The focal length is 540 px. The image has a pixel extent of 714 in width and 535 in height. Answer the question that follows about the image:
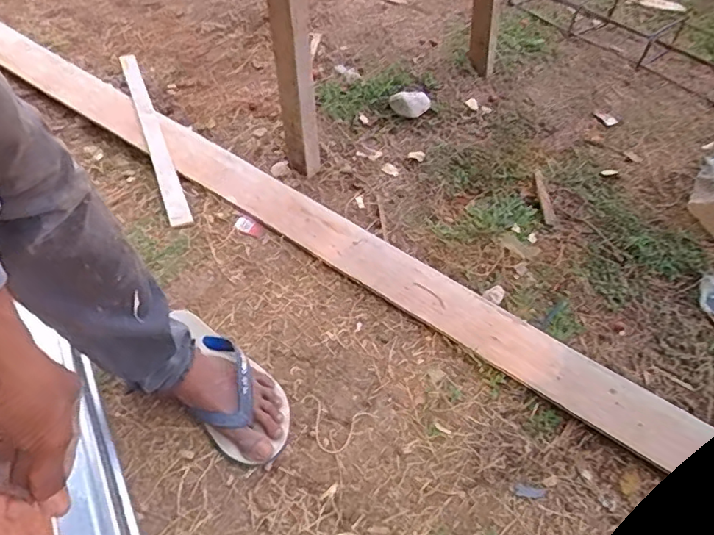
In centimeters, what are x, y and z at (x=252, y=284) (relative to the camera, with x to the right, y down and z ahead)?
(-16.0, 2.7, 83.9)

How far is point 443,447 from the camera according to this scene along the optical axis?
0.69 metres

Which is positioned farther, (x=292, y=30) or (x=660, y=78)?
(x=660, y=78)

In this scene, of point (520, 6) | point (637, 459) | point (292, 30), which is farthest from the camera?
point (520, 6)

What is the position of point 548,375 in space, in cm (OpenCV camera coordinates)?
(27.1, 15.2, 74.4)

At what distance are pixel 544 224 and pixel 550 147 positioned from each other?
9.02 inches

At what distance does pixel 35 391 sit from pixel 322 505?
15.36 inches

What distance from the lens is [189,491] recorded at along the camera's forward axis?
63.4cm

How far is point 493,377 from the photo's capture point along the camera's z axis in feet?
2.46

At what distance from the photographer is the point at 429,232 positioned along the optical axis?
36.97 inches

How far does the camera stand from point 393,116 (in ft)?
3.74

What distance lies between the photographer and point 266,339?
2.550 feet

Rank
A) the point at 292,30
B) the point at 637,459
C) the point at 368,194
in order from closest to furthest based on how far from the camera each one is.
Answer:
the point at 637,459 < the point at 292,30 < the point at 368,194

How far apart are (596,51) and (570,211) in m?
0.59

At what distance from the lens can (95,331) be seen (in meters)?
0.56

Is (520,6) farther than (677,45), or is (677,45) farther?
(520,6)

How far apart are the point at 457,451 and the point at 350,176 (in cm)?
55.9

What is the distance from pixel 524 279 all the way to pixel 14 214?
0.69m

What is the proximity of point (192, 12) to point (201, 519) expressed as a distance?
1254mm

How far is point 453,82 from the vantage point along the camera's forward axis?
1.23 metres

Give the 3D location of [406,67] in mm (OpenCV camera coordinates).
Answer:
(118, -478, 1279)

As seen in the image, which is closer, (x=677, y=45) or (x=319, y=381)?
(x=319, y=381)

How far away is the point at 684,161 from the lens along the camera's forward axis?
1.06 m
